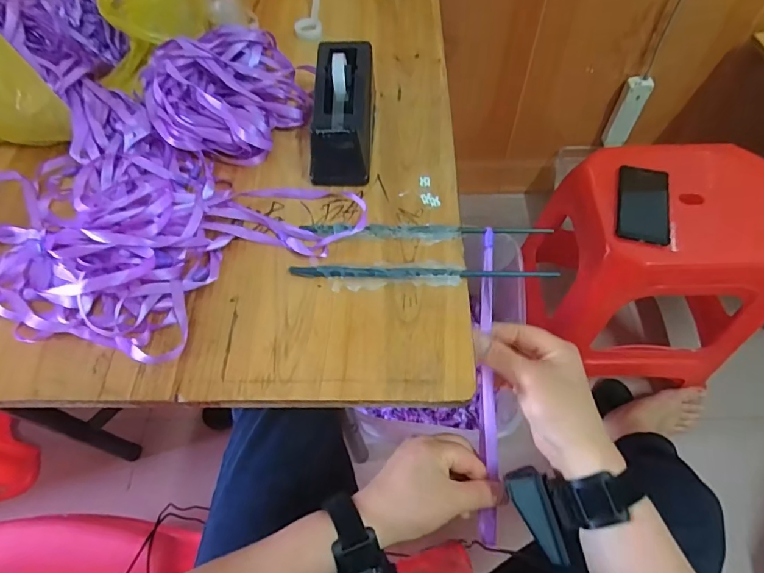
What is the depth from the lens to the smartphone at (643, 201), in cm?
73.5
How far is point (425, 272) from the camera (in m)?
0.40
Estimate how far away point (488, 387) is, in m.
0.41
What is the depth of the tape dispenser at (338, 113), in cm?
47.4
